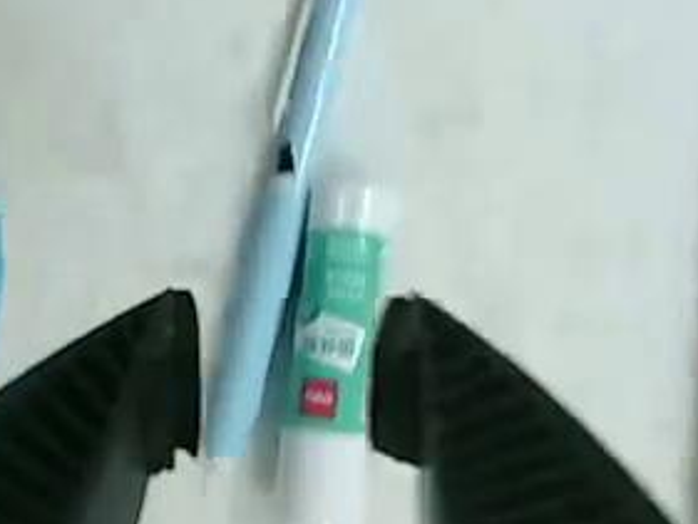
For the log: distance between the glue stick @ (x=329, y=353) and the blue pen @ (x=284, y=180) in inches? Answer in JSON. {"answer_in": 1.8}
For the log: distance between pixel (x=644, y=386) and pixel (x=334, y=127) in inches? Answer in JSON. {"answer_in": 4.0}
quick q: the blue pen @ (x=284, y=180) under 20in from the cam? Answer in JSON. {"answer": true}
Would the glue stick @ (x=329, y=353) be more than 20in from the camera in this shot? Answer in JSON. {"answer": false}
Camera-to-pixel (x=346, y=438) range in inches? Answer in JSON. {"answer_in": 11.0}
Range to pixel (x=105, y=177) in inches? Answer in JSON. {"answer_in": 11.2}
